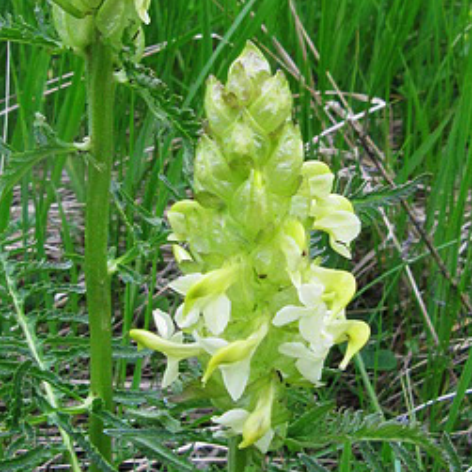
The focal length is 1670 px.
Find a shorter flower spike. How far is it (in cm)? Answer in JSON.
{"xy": [256, 258], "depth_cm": 35.1}
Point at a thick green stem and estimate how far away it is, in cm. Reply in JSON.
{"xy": [100, 367], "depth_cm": 38.8}
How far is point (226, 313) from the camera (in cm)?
34.4
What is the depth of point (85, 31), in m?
0.379
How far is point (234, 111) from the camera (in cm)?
34.3
